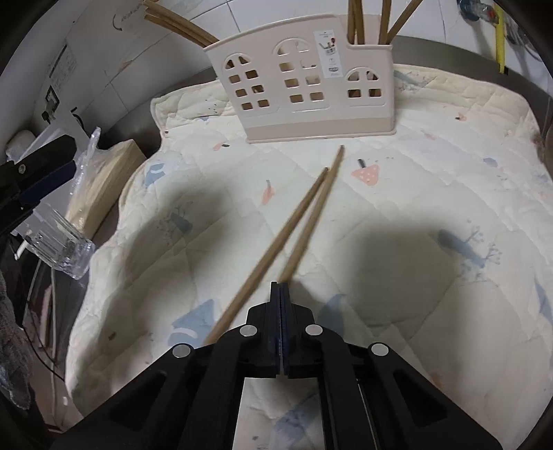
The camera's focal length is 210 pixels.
> What's the z-distance of the point at x=183, y=159 from the camera in centimetres?
around 28.9 cm
> does the beige windowed plastic holder located at x=301, y=87 exceed 8.5 cm in distance from the camera
(yes/no)
yes
> Say how far the beige windowed plastic holder located at x=301, y=87 is from the point at x=438, y=230. Use centimetres.
around 18.2 cm
> How far away from the viewer does the point at x=169, y=213 sit in centimetres?
around 22.3 cm
> depth from camera for the point at x=163, y=325
Use centimetres.
around 14.3 cm
> What's farther from the viewpoint: the point at x=336, y=163 or the point at x=213, y=340?
the point at x=336, y=163
